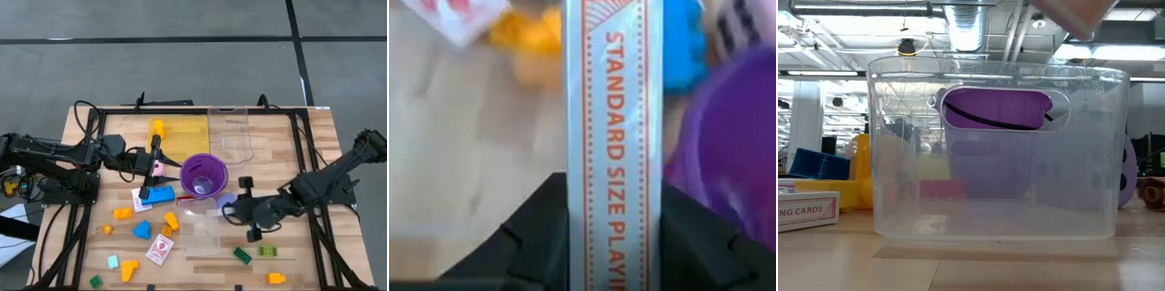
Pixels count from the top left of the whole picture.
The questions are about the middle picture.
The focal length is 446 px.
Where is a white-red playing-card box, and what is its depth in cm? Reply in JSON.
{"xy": [604, 86], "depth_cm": 8.4}
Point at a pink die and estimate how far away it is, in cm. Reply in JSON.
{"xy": [762, 13], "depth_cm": 37.8}
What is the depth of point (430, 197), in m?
0.318
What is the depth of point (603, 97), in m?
0.084
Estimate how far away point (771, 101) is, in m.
0.299
